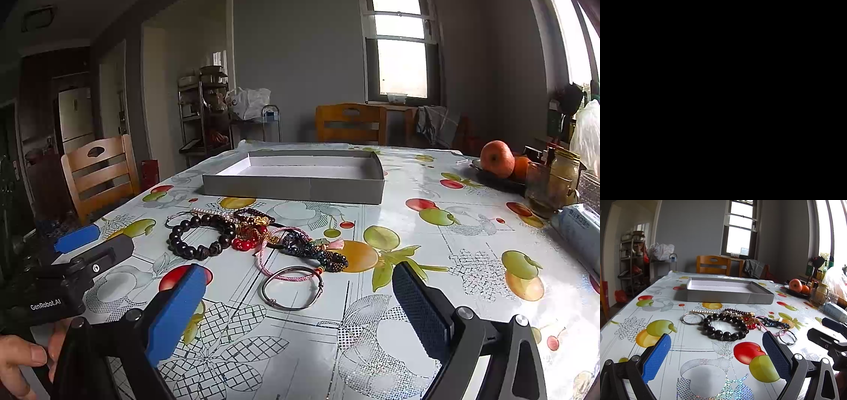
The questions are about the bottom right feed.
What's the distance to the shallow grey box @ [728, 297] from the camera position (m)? approximately 0.334 meters
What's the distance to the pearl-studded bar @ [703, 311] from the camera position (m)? approximately 0.266 meters
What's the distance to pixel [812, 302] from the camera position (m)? approximately 0.464 meters
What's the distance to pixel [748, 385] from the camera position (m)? approximately 0.106 meters
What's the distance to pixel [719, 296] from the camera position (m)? approximately 0.326 meters
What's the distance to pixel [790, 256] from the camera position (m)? approximately 1.243 meters
